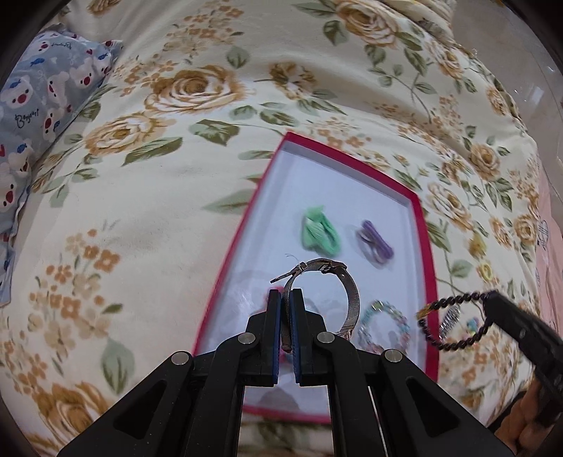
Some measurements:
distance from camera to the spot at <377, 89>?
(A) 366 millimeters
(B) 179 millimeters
(A)
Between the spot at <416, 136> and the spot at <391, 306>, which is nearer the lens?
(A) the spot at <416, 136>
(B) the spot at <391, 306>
(B)
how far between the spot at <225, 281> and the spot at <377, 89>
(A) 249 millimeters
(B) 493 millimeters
(B)
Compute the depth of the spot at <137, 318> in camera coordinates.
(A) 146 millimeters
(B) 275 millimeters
(A)
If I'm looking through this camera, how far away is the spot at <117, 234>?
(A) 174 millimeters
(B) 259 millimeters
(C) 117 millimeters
(A)
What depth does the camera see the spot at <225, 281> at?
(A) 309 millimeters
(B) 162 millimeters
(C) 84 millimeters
(B)
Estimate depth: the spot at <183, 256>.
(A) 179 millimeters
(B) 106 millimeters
(A)
